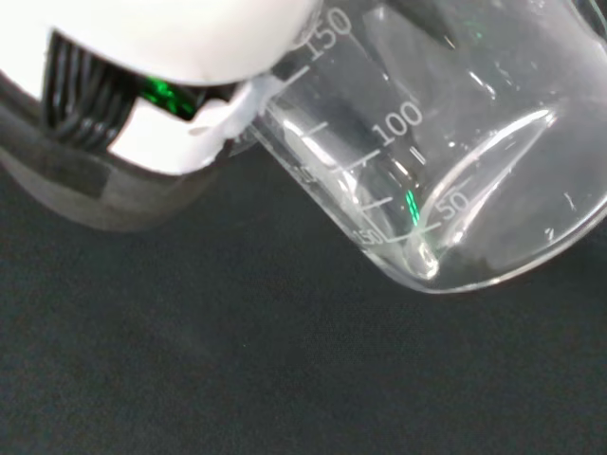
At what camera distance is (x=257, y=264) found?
0.778 feet

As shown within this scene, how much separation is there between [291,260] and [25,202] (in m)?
0.107

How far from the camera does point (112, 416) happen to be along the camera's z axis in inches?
8.55

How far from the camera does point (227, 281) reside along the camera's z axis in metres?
0.234

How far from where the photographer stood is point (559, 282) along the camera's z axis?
0.255 metres

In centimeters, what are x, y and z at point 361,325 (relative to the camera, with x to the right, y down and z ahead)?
(2.3, 4.0, 23.8)

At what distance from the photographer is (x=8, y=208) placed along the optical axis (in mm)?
228

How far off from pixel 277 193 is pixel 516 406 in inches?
5.21

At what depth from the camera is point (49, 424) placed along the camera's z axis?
0.214 m

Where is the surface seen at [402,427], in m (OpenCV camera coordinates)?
(0.038, 0.079, 0.232)

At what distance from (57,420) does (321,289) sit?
4.35 inches

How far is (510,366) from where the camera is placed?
244 mm

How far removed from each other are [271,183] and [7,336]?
0.117 metres

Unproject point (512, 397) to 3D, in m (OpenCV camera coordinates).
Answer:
(0.085, 0.070, 0.241)

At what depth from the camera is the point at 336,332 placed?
9.29 inches

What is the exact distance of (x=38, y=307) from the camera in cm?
22.2

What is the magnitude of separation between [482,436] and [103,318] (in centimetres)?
15.7

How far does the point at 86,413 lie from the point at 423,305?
138 millimetres
